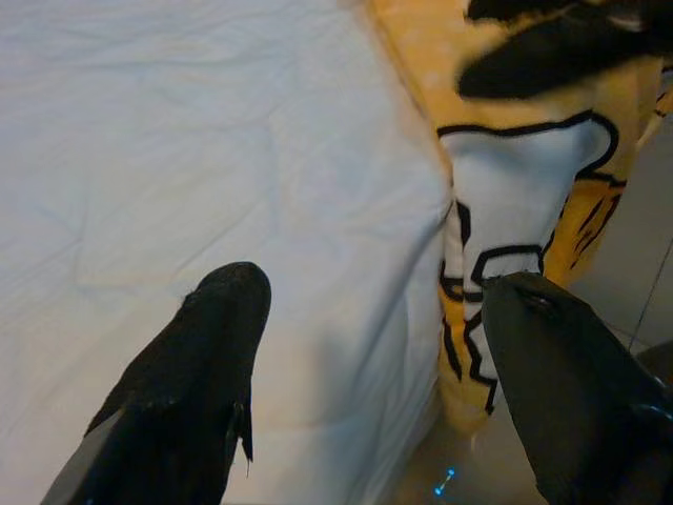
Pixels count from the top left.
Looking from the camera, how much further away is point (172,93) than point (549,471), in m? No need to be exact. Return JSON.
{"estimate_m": 0.24}
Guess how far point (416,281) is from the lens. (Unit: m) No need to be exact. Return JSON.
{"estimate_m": 0.26}
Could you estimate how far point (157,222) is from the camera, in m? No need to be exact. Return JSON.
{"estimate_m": 0.26}
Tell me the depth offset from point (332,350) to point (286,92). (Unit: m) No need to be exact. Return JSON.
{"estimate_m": 0.08}
